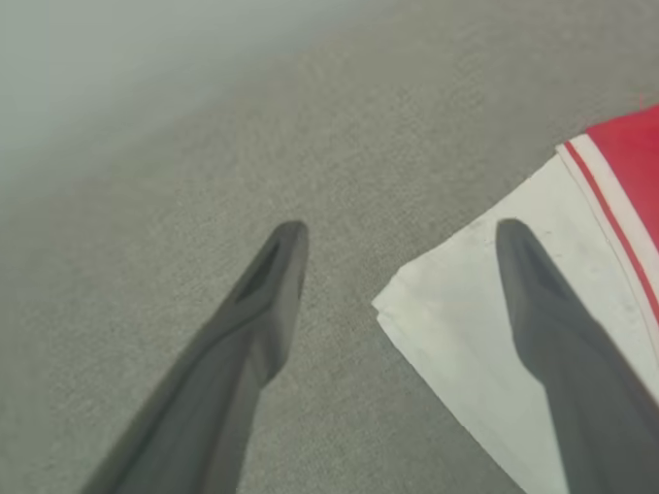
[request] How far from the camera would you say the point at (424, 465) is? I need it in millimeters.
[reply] Approximately 200 millimeters.
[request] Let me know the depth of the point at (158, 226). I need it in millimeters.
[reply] Close to 282 millimeters.
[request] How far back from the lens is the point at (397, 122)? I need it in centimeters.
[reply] The camera is 26.1 centimeters from the point at (397, 122).
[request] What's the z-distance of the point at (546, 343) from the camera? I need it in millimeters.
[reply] 72 millimeters, roughly.
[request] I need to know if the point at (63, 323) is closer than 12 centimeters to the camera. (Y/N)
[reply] N
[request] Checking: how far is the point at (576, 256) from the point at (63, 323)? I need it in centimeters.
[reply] ~26.2 centimeters
